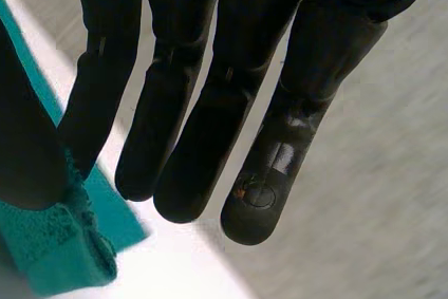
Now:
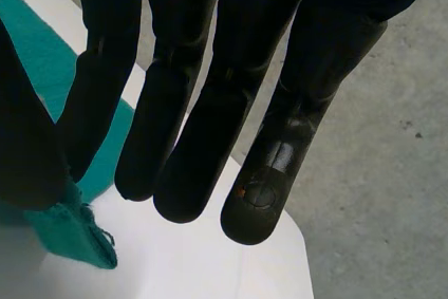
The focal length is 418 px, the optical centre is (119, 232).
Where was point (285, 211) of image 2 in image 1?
out of view
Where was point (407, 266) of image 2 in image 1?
out of view
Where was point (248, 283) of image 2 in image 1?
out of view
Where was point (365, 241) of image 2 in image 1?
out of view
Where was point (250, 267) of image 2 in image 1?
out of view
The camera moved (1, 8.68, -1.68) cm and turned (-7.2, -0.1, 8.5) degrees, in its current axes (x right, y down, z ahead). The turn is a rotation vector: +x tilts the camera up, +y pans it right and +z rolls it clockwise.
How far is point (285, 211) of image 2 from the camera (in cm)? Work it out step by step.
Same point in image 1: out of view, so can't triangulate
Depth ≈ 68.5 cm
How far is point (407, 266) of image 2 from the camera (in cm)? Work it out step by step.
Same point in image 1: out of view, so can't triangulate
Depth ≈ 67.4 cm
